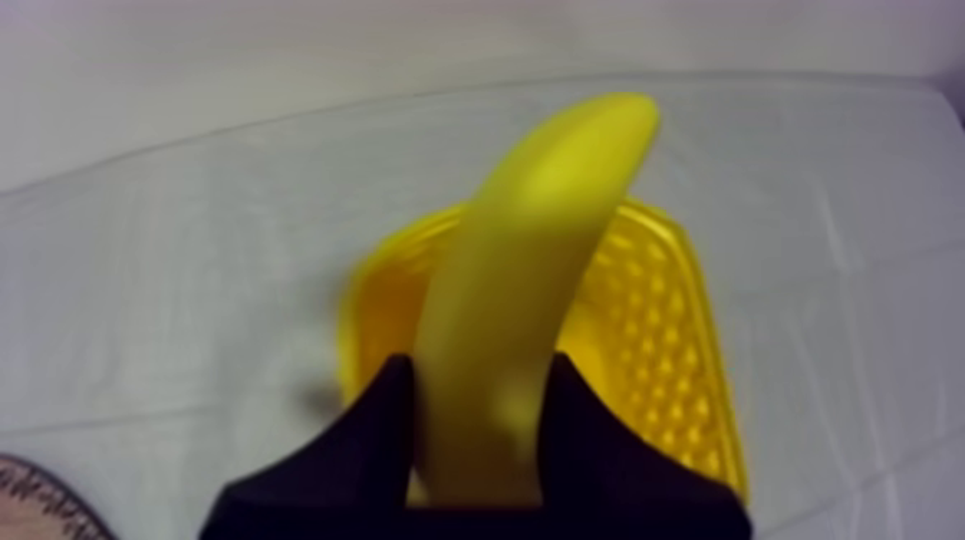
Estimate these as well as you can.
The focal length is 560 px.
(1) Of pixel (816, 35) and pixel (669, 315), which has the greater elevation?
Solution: Pixel (669, 315).
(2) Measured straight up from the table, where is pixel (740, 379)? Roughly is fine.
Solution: 0 mm.
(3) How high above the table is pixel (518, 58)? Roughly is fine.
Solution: 28 mm.
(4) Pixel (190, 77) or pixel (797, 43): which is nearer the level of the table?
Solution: Pixel (797, 43).
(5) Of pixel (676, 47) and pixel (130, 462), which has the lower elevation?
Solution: Pixel (130, 462).
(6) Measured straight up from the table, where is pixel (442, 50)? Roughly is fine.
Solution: 40 mm.
